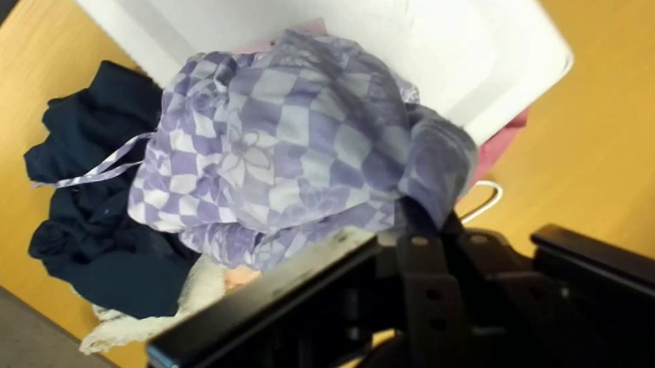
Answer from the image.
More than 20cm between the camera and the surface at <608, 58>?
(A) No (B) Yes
B
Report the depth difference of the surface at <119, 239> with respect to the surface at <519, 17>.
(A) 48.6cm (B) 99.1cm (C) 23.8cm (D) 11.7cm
D
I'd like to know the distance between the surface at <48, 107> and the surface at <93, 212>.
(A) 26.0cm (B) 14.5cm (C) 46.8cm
B
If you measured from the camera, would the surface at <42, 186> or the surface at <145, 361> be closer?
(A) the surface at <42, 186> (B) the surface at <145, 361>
B
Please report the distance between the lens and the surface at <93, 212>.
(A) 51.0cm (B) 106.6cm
A
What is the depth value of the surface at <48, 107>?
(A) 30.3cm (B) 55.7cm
B
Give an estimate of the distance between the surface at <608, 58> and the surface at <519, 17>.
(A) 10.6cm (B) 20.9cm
B
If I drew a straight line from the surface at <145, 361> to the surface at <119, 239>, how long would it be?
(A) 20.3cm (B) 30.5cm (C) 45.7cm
C
